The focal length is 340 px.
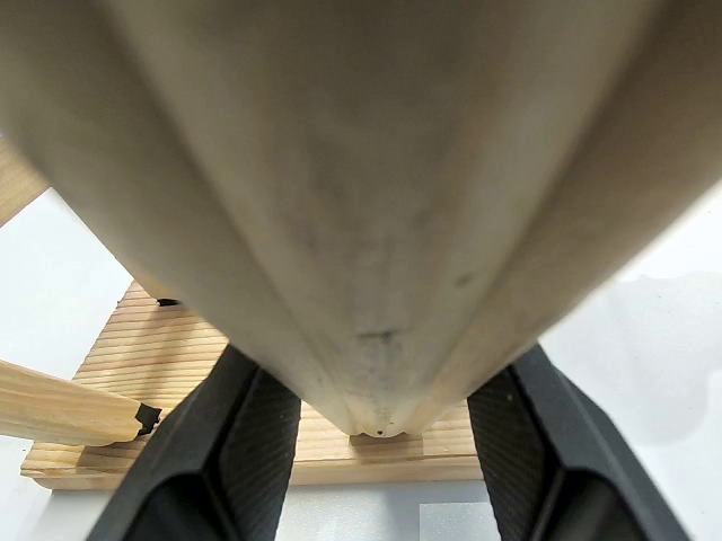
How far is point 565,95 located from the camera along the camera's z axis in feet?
0.085

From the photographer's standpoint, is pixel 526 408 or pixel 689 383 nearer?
pixel 526 408

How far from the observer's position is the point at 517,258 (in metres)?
0.035

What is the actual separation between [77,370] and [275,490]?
222mm

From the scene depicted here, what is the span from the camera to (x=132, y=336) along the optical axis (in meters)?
0.225

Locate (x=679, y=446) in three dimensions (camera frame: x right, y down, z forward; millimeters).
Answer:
(136, 68, 150)

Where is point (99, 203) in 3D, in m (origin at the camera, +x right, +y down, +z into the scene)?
(-0.025, -0.008, 0.032)

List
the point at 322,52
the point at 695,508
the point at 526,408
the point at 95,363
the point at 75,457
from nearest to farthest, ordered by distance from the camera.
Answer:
the point at 322,52, the point at 526,408, the point at 695,508, the point at 75,457, the point at 95,363

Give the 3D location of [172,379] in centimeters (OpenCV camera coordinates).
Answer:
(-11.4, 4.8, 19.4)

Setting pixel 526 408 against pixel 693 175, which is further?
pixel 526 408

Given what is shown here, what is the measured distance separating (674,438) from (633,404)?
20mm

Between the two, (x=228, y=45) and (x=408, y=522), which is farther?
(x=408, y=522)

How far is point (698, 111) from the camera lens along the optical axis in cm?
2.7

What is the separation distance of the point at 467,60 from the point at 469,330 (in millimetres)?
34

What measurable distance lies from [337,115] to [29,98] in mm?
25

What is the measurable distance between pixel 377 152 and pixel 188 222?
1.9cm

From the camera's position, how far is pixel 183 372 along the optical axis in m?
0.196

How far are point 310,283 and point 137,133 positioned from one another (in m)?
0.020

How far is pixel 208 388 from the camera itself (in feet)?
0.207

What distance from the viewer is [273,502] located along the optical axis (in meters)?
0.070

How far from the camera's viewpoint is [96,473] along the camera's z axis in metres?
0.159

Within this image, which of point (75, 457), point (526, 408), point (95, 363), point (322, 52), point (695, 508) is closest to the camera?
point (322, 52)

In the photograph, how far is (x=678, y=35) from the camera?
0.024m
